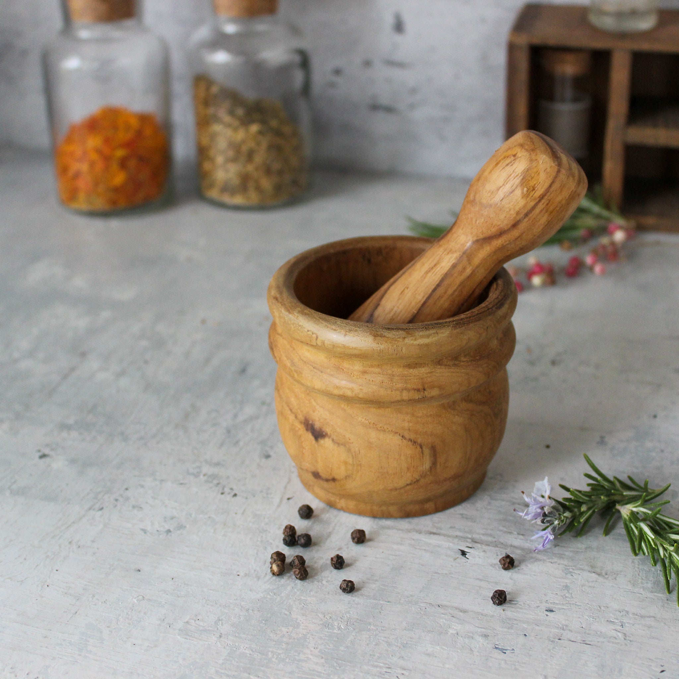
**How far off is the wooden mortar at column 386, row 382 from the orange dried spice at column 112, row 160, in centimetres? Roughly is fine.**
around 33 centimetres

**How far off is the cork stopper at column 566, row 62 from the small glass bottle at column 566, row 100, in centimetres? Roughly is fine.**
around 3 centimetres

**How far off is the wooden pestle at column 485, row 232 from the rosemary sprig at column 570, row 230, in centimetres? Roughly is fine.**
around 25 centimetres

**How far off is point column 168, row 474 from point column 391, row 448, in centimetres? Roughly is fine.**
around 10 centimetres

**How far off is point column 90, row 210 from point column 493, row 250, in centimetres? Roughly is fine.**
around 34 centimetres

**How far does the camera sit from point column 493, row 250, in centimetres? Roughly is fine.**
around 48 centimetres

